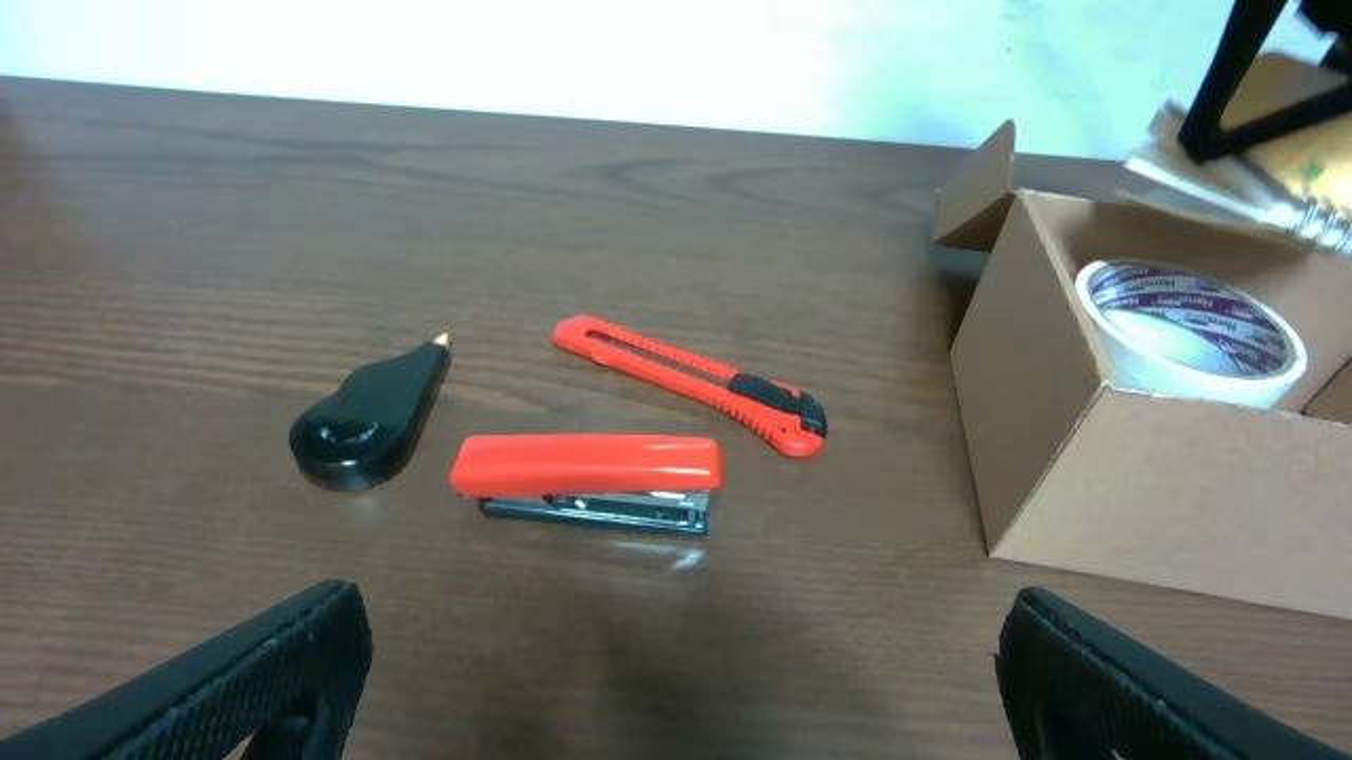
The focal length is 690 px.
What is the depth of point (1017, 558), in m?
0.276
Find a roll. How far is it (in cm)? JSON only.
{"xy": [1198, 345], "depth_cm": 28.3}
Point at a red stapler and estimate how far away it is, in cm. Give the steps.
Location: (622, 482)
Opposite edges: (455, 466), (714, 487)
Size in pixels = √((714 − 455)² + (487 − 466)²) = 260 px
True size ≈ 9.9 cm
Depth = focal length × true size ÷ size in pixels = 690 × 9.9 ÷ 260 = 26.3 cm
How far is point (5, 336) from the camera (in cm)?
33.5
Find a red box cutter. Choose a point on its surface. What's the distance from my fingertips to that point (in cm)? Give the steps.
Where the fingertips would meet: pixel (675, 624), depth ≈ 9.5 cm
Red box cutter: pixel (772, 408), depth ≈ 31.9 cm
Forward = object depth − fingertip depth = 31.9 − 9.5 = 22.4 cm
Right of the fingertips ≈ 4.3 cm
Down from the fingertips ≈ -2.1 cm
Total distance = √(forward² + right² + down²) = √(22.4² + 4.3² + (-2.1)²) = 22.9 cm
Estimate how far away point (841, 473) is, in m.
0.309
